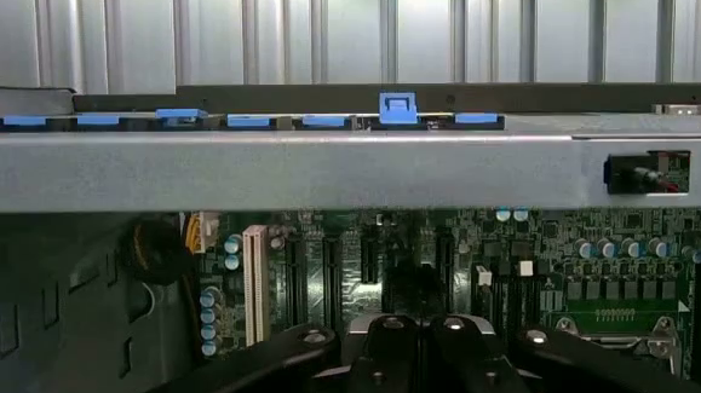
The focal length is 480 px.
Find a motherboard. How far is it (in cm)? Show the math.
Pixel: (603, 276)
Endpoints: (200, 284), (694, 292)
Span in pixels = sqrt((694 - 200)^2 + (292 - 284)^2) = 494 px
Real span: about 27.3 cm
Distance from the camera = focal length * real span / span in pixels = 480 * 27.3 / 494 = 26.5 cm
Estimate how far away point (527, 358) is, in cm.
9.5
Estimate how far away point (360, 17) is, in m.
0.270
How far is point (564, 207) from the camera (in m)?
0.107
